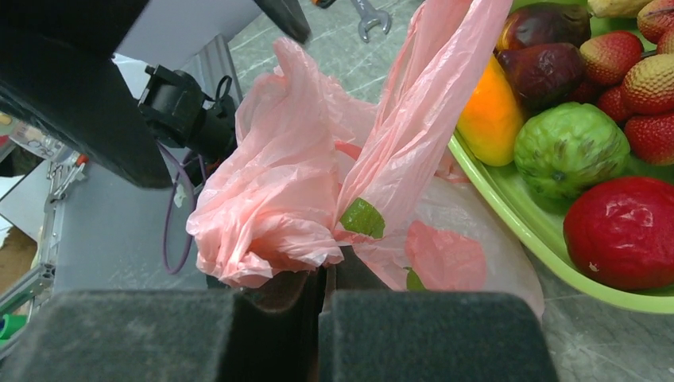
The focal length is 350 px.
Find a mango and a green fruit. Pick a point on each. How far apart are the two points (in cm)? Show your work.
Mango: pixel (490, 123), depth ≈ 29.0 cm
Green fruit: pixel (571, 146), depth ≈ 23.7 cm
Gap in the image plane ≈ 4.3 cm
Depth gap = 29.0 - 23.7 = 5.3 cm
Straight-line distance = √(gap in the image plane² + depth gap²) = √(4.3² + 5.3²) = 6.8 cm
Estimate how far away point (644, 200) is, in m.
0.21
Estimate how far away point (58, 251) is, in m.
0.69
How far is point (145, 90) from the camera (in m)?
0.41
